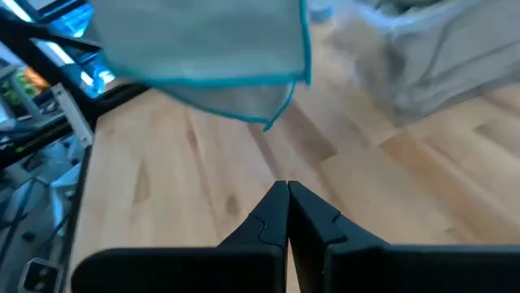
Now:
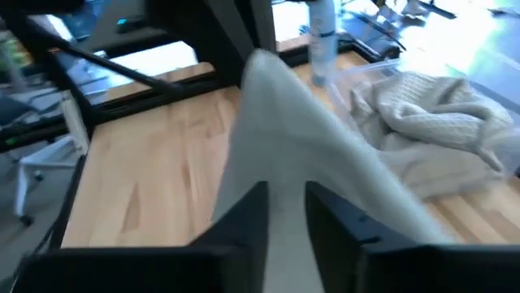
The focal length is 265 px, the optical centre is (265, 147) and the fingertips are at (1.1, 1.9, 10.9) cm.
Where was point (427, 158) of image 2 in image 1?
[466, 8]
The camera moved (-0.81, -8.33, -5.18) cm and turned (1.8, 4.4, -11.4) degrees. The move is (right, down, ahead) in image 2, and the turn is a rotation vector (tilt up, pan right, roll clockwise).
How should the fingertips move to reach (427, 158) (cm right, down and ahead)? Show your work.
In image 1: (466, 8)
Lens distortion: small
Without the rotation = (466, 8) rotated by (-1.8, -4.4, 11.4) degrees = (454, 63)
Disparity in y = 63 - 158 = -95 px
Pixels from centre = 63 - 147 = -84 px
Depth = (focal length * move down - pixels from centre * move ahead) / disparity = (265 * (-8.33) - (-84) * (-5.18)) / (-95) = (-2207.45 - 435.12) / (-95) = -2642.57 / (-95) = 27.8 cm
Right of the camera ≈ 17.2 cm
Down from the camera ≈ 1.1 cm
From the fingertips = (right, down, depth) - fingertips = (17.2, 1.1, 27.8) - (1.1, 1.9, 10.9) = (16.1, -0.8, 16.9) cm
Would closing now pinch that exact spot? no
